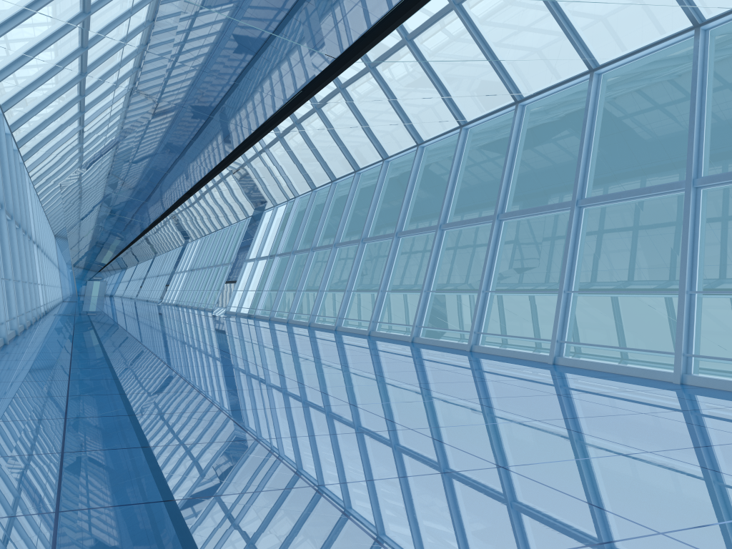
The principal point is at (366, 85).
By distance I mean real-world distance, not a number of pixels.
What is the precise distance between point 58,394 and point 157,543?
3458mm

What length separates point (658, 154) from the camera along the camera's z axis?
52.2m

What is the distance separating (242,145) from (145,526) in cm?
1052

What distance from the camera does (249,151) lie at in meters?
12.5

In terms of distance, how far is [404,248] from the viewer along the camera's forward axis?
36811mm

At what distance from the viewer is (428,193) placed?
40529 millimetres

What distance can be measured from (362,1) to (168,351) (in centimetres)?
593

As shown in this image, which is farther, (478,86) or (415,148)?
(415,148)

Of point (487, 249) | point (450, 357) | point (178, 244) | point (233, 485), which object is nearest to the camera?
point (233, 485)

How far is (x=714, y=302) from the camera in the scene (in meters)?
49.0

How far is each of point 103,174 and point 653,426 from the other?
1676cm

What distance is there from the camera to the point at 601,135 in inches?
2018

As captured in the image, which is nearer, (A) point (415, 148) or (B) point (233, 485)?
(B) point (233, 485)

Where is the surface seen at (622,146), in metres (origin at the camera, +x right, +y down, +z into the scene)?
(21.89, 5.20, 51.55)

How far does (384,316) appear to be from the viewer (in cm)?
3401

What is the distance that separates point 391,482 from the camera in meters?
2.74

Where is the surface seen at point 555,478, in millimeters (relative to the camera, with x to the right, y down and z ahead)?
(898, 1859, 2865)

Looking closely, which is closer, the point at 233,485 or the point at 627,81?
the point at 233,485

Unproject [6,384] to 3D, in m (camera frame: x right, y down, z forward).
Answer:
(-3.10, 2.58, 5.23)

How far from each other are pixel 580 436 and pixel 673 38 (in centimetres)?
654

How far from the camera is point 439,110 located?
11399mm

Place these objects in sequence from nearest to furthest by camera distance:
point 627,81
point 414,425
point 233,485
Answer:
point 233,485 → point 414,425 → point 627,81

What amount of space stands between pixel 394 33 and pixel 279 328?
1115 centimetres
